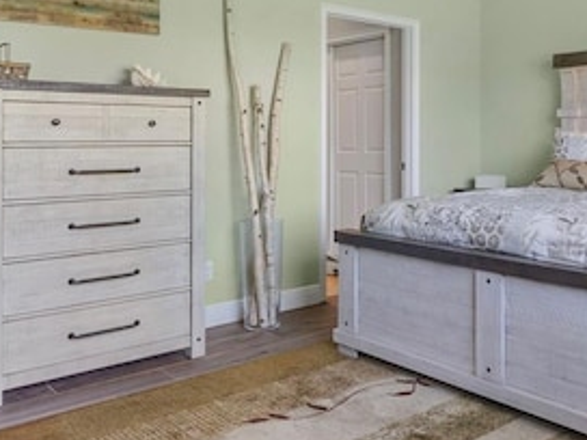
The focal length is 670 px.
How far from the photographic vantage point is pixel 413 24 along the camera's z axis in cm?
485

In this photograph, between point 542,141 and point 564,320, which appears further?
point 542,141

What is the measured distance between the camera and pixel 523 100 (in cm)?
498

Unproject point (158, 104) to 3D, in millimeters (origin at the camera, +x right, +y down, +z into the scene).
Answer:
(-629, -561, 3242)

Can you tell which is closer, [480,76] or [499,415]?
[499,415]

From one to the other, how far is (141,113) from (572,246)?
201cm

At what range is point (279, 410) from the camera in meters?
2.81

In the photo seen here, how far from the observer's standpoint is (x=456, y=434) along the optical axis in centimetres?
249

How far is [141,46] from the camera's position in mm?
3667

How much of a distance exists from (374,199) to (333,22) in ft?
5.20

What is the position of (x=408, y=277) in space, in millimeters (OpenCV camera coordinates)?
(529, 251, 3003)

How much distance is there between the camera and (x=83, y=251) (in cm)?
313

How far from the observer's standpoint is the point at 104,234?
317 centimetres

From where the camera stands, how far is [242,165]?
4.05 m

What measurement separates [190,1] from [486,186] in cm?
248

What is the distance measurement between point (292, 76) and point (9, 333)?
2.19 m

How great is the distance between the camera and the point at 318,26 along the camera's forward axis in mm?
4337

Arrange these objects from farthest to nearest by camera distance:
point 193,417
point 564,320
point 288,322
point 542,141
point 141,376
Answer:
point 542,141, point 288,322, point 141,376, point 193,417, point 564,320

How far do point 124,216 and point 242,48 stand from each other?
1.39m

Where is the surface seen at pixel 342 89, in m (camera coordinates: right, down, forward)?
(0.44, -1.17, 5.85)

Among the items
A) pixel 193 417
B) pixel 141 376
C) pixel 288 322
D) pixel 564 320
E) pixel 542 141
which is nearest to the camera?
pixel 564 320

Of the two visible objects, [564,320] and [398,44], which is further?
[398,44]

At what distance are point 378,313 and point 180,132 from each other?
1.30 m
